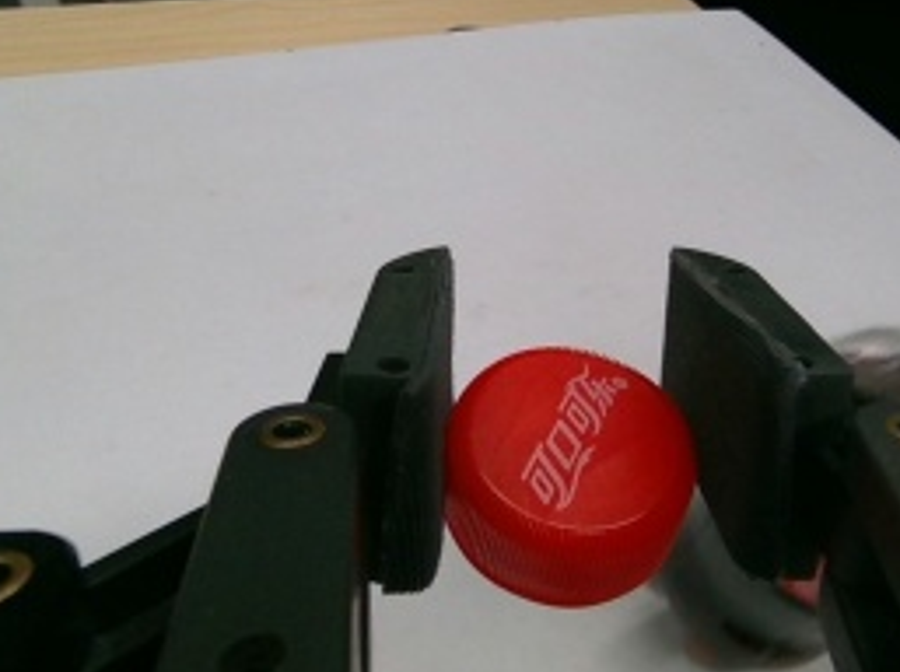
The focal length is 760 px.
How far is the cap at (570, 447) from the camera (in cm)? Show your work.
Actual size ≈ 3.2 cm
Endpoints: (570, 348), (570, 607)
Apparent size = 607 − 348 = 259 px
Depth = focal length × actual size ÷ apparent size = 760 × 3.2 ÷ 259 = 9.4 cm
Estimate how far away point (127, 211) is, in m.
0.334
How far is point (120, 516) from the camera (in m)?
0.252
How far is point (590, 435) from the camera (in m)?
0.094
